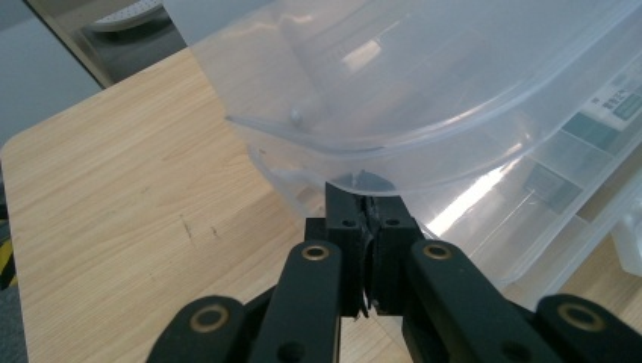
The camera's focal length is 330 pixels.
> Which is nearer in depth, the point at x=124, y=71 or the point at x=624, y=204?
The point at x=624, y=204.
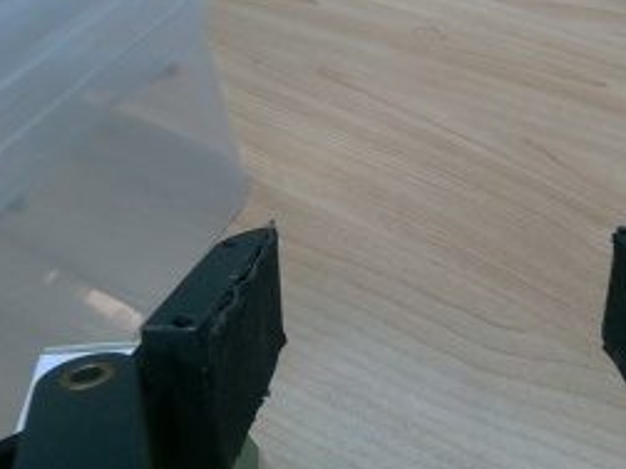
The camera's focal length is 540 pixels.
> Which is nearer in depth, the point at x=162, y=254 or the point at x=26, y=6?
The point at x=26, y=6.
